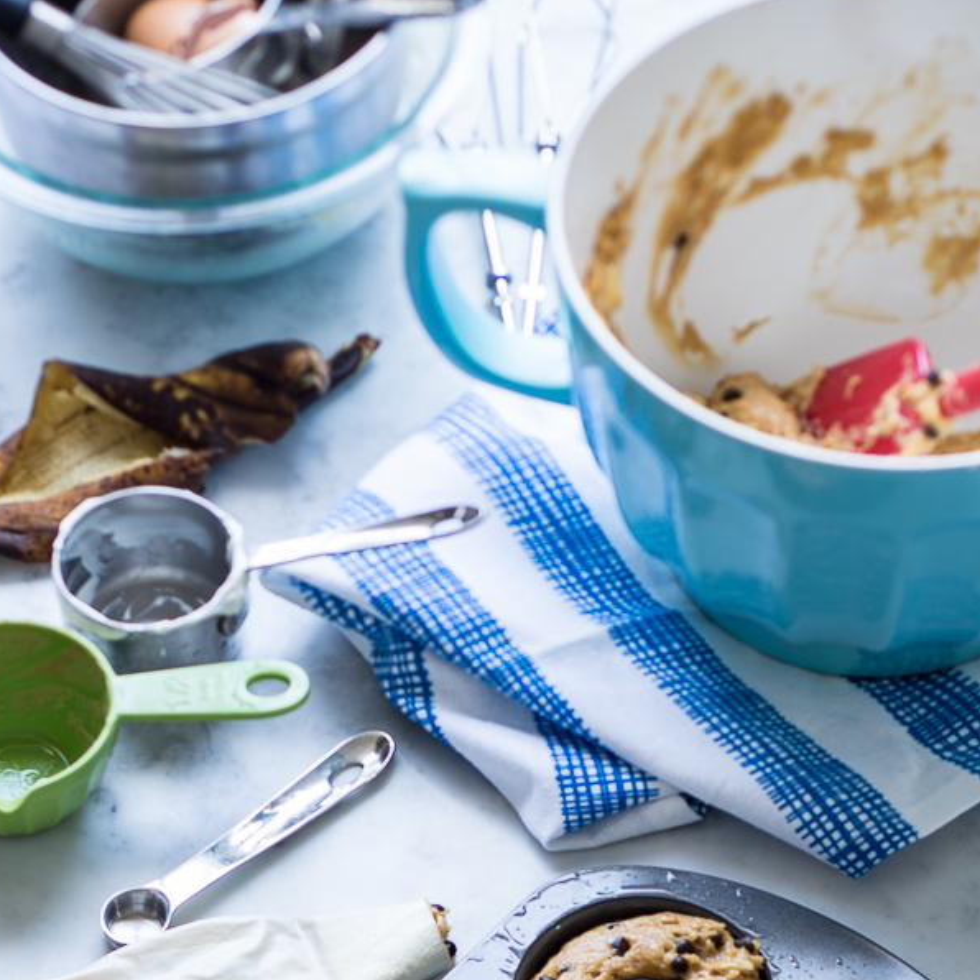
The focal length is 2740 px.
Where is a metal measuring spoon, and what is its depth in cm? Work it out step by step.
Location: (247, 836)
Endpoints: (106, 934), (392, 740)
Span in pixels = sqrt((392 - 106)^2 + (934 - 740)^2) = 346 px
Real span ≈ 11.1 cm
Depth = focal length * real span / span in pixels = 2740 * 11.1 / 346 = 87.9 cm
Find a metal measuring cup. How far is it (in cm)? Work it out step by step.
Location: (186, 571)
Endpoints: (56, 594), (480, 517)
Span in pixels = sqrt((480 - 56)^2 + (594 - 517)^2) = 431 px
Real span ≈ 14.3 cm
Depth = focal length * real span / span in pixels = 2740 * 14.3 / 431 = 90.9 cm
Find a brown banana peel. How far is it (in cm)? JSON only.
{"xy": [130, 436], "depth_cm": 96.5}
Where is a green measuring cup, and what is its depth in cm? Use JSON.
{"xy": [50, 719], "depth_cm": 89.1}
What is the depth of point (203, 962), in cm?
83.9
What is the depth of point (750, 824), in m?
0.881
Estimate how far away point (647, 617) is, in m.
0.903
